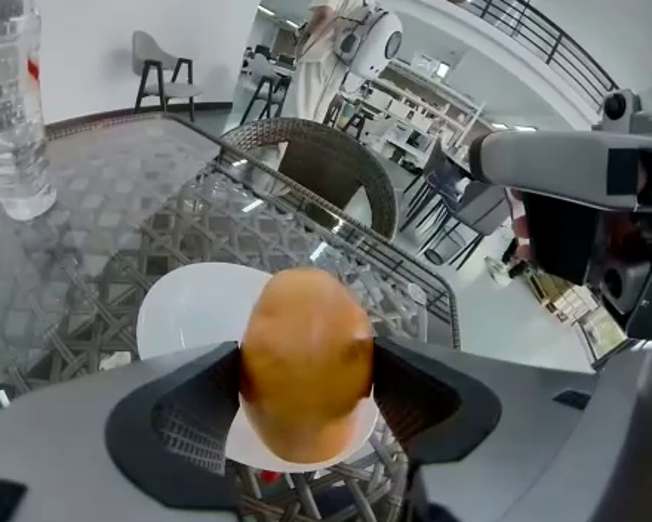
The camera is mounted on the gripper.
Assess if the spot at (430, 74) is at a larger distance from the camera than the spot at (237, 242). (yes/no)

Yes

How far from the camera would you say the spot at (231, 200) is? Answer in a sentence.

The depth is 264 millimeters.

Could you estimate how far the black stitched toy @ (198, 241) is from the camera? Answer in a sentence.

I don't see the black stitched toy anywhere in the frame.

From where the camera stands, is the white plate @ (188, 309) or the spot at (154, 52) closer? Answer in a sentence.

The white plate @ (188, 309) sits closer.

